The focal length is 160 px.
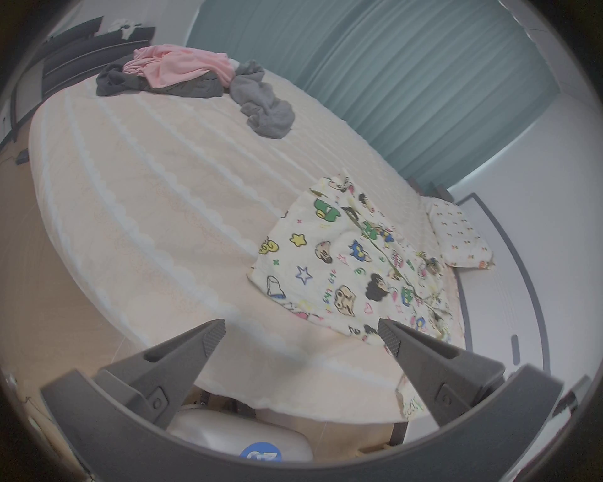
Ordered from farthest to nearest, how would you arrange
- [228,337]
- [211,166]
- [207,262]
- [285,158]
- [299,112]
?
[299,112] > [285,158] > [211,166] > [207,262] > [228,337]

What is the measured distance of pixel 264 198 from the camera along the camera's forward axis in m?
0.24

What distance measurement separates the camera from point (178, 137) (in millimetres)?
207

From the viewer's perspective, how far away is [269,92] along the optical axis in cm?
35.6

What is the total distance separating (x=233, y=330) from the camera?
139mm

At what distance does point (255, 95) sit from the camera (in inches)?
12.20

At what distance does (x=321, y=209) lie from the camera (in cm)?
25.3

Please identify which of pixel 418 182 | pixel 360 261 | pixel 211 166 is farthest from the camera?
pixel 418 182

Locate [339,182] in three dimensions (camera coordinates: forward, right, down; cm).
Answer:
(38.6, 9.6, -14.3)

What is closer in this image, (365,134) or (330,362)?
(330,362)

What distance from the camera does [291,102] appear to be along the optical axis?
2.015 ft

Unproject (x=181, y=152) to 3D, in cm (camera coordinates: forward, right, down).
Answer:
(19.8, -18.5, -13.7)

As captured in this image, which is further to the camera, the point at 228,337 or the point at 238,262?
the point at 238,262

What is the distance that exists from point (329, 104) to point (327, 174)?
4.266 feet

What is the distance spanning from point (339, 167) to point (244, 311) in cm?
47.5

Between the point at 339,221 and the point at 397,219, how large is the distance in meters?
0.39

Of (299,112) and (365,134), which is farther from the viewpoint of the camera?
(365,134)

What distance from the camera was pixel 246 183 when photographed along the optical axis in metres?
0.24

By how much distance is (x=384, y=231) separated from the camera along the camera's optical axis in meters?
0.38

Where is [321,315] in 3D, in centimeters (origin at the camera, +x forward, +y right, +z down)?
(18.6, 2.5, 9.1)

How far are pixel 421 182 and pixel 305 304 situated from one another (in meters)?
1.92

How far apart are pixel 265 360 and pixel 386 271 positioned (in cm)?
28.7

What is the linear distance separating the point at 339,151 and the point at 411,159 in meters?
1.25
